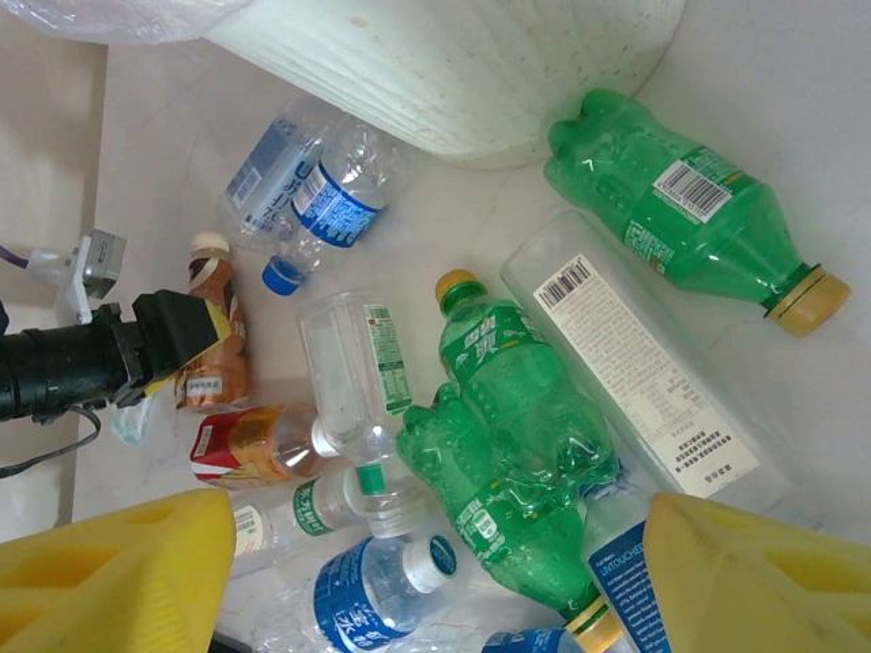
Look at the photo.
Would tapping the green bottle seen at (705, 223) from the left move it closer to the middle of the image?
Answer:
no
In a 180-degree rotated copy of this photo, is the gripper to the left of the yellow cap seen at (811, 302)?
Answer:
no
